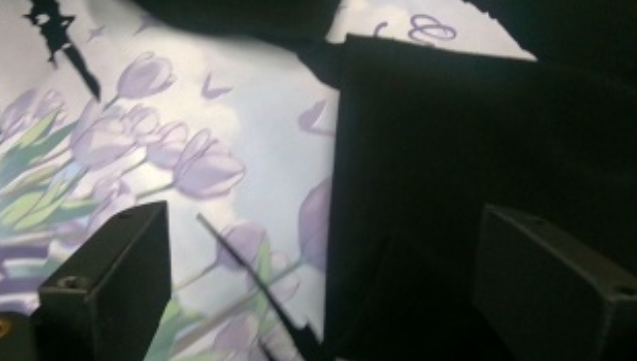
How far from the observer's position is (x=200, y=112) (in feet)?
0.55

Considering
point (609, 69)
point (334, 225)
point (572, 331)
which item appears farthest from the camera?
point (609, 69)

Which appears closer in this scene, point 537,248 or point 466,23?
point 537,248

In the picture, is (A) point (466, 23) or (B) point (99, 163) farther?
(A) point (466, 23)

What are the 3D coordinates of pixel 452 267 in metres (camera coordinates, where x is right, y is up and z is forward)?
(0.044, -0.029, 0.151)

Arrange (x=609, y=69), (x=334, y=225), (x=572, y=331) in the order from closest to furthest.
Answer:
1. (x=572, y=331)
2. (x=334, y=225)
3. (x=609, y=69)

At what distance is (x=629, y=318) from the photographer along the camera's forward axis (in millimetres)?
65

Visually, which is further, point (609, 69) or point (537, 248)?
point (609, 69)

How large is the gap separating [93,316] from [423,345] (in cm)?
10.7

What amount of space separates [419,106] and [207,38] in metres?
0.09

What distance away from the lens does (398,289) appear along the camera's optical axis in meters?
0.15

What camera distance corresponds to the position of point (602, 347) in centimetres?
6.5

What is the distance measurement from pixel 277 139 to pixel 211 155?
0.03m

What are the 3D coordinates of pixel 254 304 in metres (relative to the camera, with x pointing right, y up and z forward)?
(-0.020, -0.039, 0.140)

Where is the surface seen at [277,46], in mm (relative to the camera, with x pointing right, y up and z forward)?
(-17, 54, 183)

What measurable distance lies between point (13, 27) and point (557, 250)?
0.687ft

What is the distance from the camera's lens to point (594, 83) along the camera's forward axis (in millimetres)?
182

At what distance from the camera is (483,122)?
17.2cm

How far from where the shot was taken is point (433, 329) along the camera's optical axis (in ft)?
0.47

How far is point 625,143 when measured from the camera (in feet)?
0.57

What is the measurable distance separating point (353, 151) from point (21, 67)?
136 millimetres

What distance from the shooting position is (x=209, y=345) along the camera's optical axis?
0.13 meters

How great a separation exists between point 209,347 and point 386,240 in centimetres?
6.7
